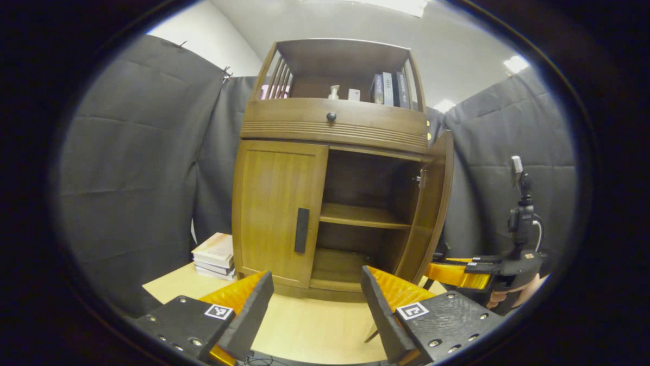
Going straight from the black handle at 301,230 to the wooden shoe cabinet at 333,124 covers 14.4 in.
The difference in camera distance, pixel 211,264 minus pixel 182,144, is -11.6 in.
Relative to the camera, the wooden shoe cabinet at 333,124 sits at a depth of 19.3 in.
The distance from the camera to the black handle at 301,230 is 18.7 in.
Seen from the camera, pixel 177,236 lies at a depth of 30.5 in.
